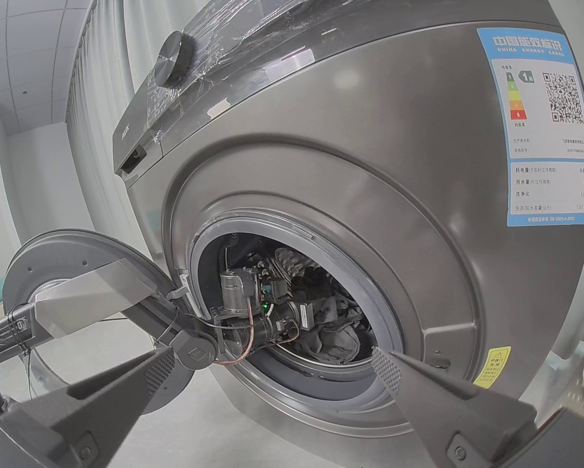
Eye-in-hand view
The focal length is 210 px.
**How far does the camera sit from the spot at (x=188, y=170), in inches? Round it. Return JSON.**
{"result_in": 9}

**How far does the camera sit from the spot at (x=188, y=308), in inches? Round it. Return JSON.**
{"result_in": 14}

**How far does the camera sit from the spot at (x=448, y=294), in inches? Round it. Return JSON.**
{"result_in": 5}

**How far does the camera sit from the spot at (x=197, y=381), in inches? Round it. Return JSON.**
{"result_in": 26}

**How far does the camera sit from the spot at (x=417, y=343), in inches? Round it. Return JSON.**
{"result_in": 6}

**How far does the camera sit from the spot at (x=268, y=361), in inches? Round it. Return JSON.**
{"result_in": 14}

